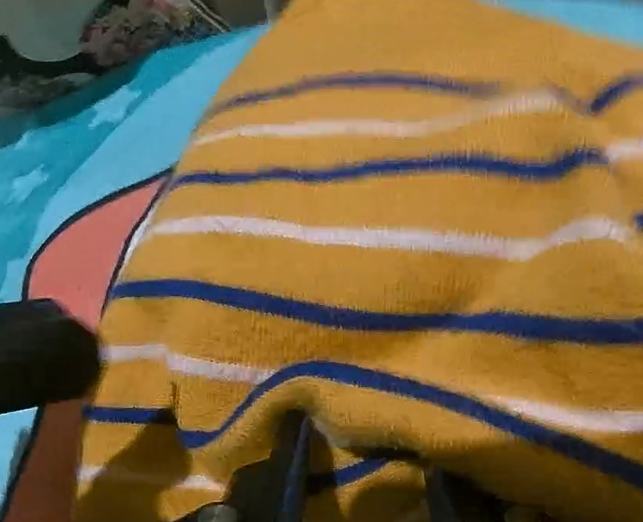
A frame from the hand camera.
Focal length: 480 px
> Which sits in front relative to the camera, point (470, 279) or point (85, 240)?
Point (470, 279) sits closer.
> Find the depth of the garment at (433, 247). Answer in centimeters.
Estimated at 10.6cm.
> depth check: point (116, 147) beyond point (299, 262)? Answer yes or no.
Yes.
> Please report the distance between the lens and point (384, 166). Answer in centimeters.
Somewhere near 12.9cm.
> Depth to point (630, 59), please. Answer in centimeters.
It's roughly 13.5cm from the lens.
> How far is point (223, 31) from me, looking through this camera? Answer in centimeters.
42.6cm, roughly.
